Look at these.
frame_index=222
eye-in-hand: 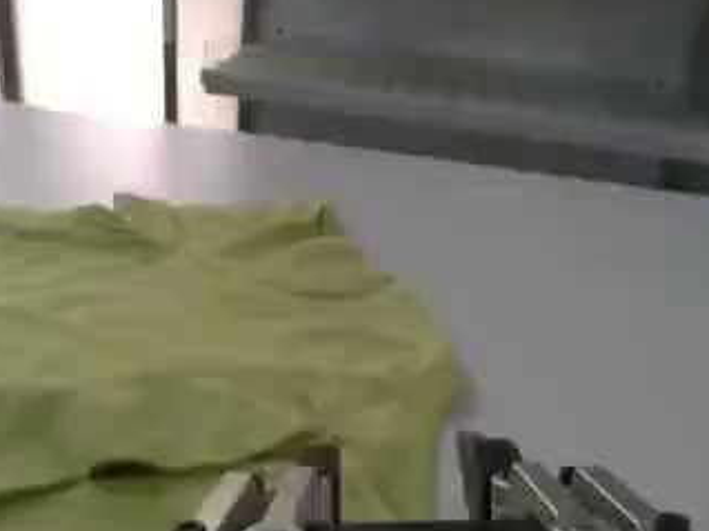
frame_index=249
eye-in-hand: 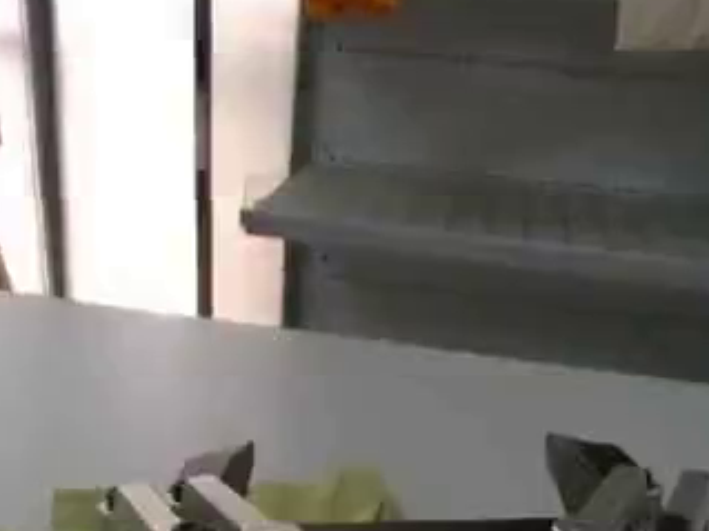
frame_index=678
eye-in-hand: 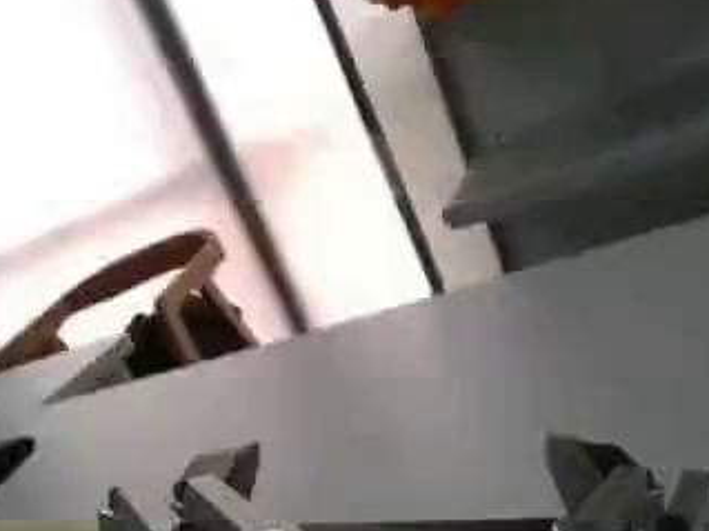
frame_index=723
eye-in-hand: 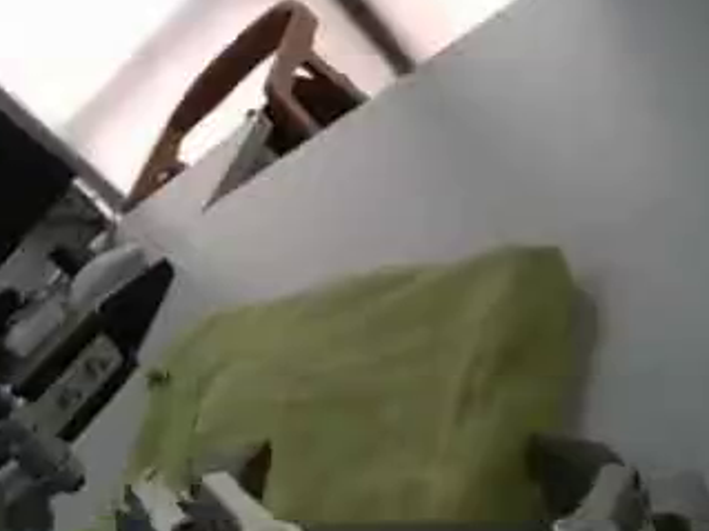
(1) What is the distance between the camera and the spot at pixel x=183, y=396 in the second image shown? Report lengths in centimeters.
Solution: 43.6
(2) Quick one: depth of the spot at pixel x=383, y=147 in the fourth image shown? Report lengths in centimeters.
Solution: 53.4
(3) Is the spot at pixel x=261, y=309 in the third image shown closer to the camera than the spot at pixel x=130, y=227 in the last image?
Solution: no
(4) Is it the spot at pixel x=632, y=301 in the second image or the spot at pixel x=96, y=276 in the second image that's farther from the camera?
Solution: spot at pixel x=96, y=276 in the second image
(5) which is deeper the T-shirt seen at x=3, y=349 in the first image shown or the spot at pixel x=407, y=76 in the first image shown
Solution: spot at pixel x=407, y=76 in the first image shown
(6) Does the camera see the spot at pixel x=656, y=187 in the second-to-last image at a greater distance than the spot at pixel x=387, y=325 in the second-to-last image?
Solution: yes
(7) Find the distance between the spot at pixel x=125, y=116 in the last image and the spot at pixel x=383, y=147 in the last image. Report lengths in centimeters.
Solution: 201.9
